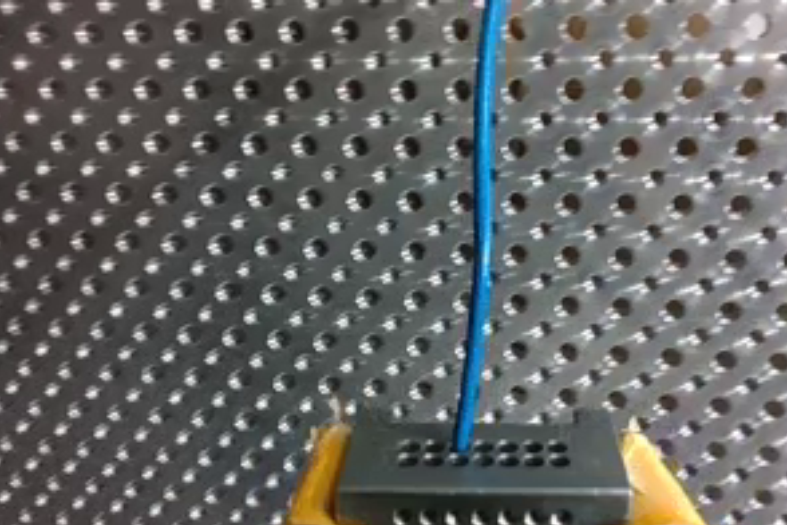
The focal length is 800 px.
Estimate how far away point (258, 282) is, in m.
0.330
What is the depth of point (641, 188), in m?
0.292
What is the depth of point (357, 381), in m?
0.340
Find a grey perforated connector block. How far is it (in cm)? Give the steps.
Pixel: (536, 486)
Endpoints: (341, 476), (627, 476)
Size in pixels = 627 - 341 = 286 px
True size ~ 4.3 cm
Depth = focal length * true size / size in pixels = 800 * 4.3 / 286 = 12.0 cm
